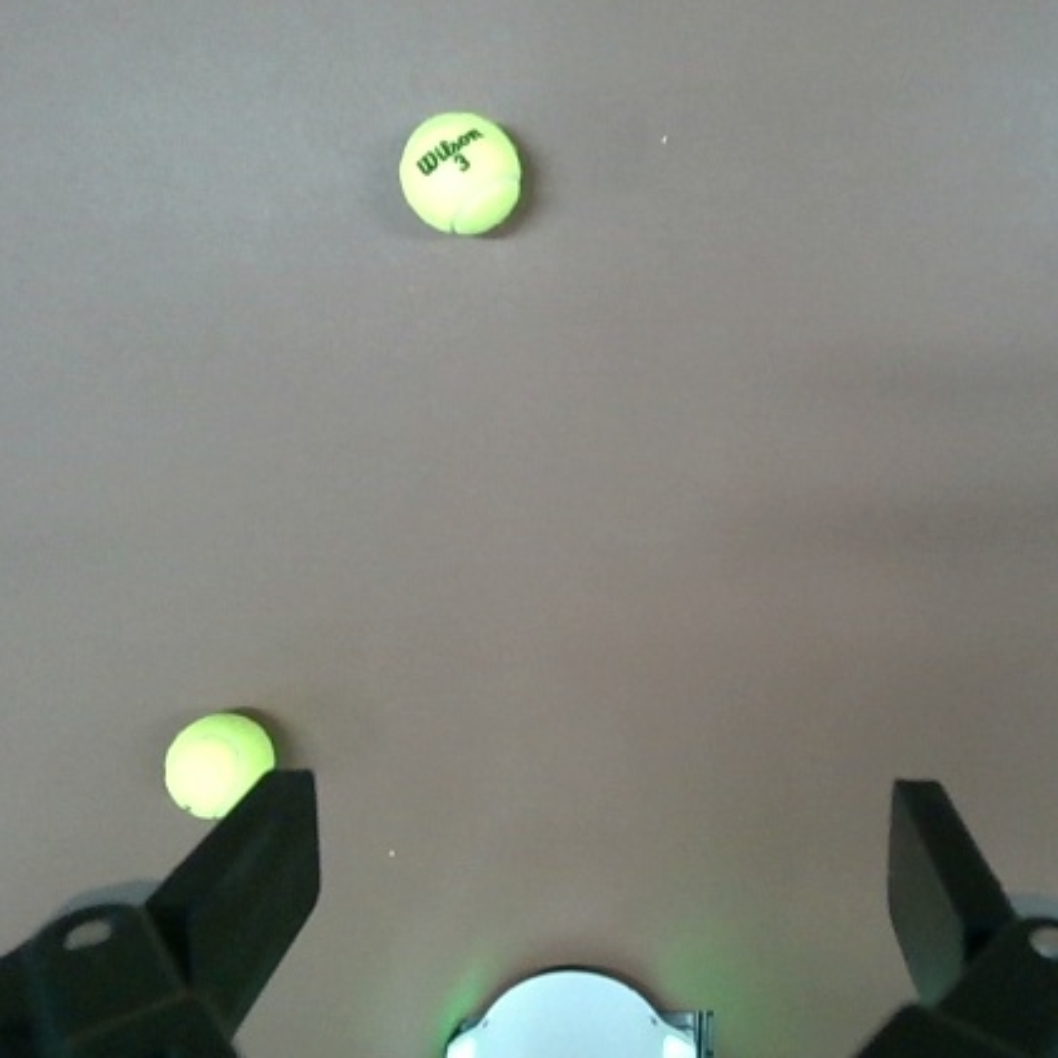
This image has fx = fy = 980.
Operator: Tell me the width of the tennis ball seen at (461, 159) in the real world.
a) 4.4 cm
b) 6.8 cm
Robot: b) 6.8 cm
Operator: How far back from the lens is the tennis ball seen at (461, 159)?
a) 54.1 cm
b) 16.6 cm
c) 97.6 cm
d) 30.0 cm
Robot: a) 54.1 cm
